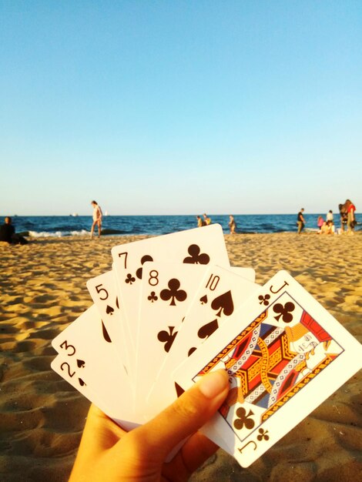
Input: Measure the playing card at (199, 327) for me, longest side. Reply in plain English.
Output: The true length of the playing card at (199, 327), not its pixel size, is 8.8 centimeters.
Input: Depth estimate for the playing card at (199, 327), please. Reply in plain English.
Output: The camera sees the playing card at (199, 327) at a depth of 18.5 centimeters.
